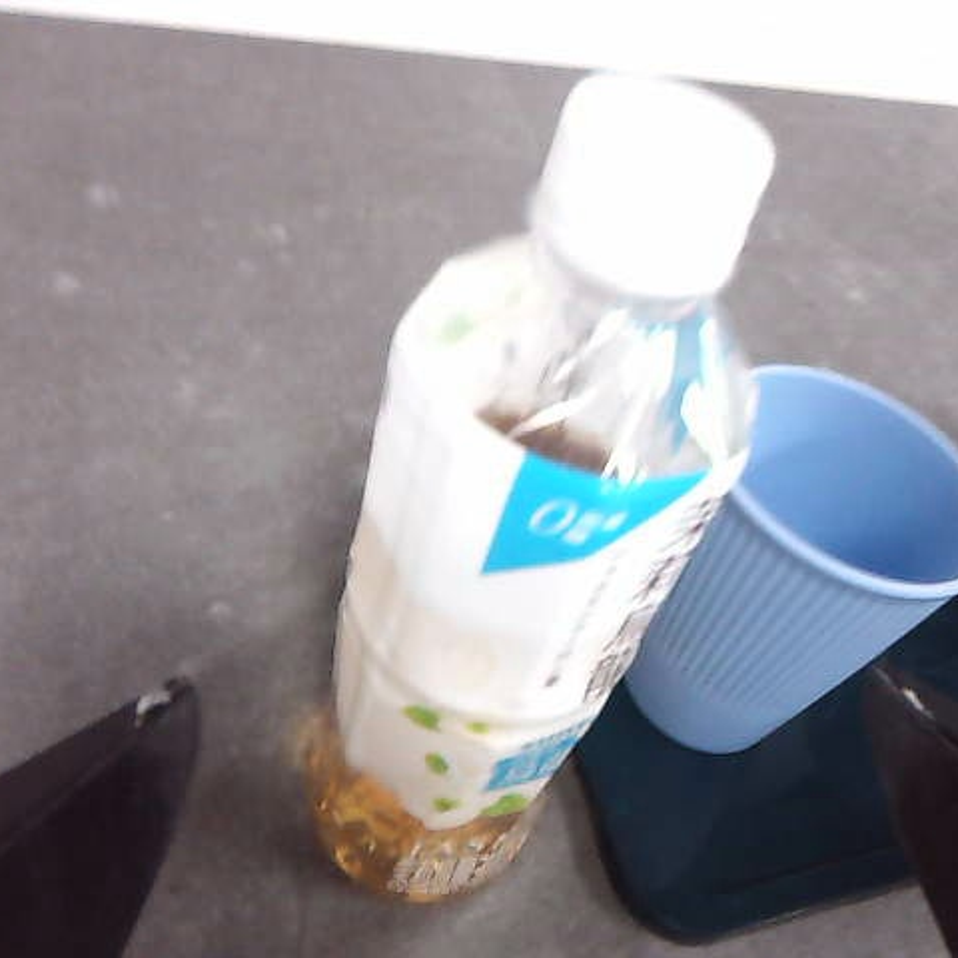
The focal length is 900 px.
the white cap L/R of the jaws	right
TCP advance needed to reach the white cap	2 centimeters
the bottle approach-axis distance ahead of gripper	2 centimeters
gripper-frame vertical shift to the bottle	3 centimeters up
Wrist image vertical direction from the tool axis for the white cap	up
